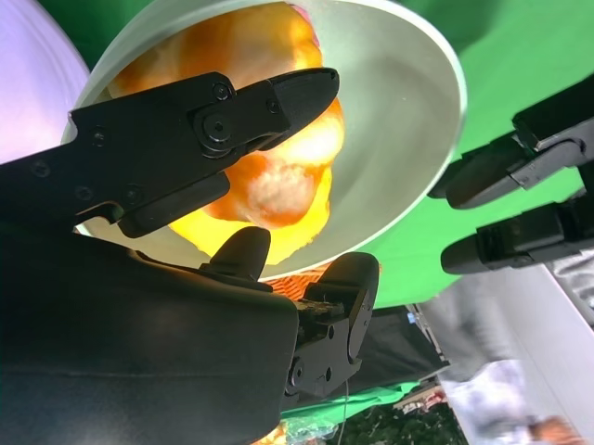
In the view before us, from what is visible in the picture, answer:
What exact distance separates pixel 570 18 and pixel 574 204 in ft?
0.54

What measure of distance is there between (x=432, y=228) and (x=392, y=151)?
0.28 meters

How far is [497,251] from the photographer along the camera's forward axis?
9.96 inches

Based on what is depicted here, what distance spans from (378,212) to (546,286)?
2.50 m

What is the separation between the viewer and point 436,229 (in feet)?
1.71

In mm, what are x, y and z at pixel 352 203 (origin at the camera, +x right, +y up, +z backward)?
(41, 15, -297)

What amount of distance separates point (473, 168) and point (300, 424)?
0.91 metres

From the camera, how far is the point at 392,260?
0.56 m

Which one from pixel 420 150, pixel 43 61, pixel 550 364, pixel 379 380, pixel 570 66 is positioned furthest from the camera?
pixel 550 364

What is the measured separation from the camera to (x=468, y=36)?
263 millimetres

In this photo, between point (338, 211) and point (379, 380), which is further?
point (379, 380)

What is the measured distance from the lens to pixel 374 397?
3.426 feet

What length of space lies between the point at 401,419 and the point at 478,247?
13.524ft

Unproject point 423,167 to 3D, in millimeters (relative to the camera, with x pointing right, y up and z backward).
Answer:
(87, 39, -257)

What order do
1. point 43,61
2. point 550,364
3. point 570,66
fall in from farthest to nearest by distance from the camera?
1. point 550,364
2. point 570,66
3. point 43,61

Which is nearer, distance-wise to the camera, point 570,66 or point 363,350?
point 570,66

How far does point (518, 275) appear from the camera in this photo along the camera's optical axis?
2.36 meters

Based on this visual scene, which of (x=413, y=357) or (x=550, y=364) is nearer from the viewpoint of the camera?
(x=413, y=357)

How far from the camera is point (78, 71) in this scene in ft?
0.62

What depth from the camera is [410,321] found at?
1.17 meters

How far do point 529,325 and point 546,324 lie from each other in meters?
0.09

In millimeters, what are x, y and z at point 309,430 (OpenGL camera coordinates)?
(19, -545, -931)

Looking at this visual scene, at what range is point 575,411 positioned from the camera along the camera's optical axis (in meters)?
2.05
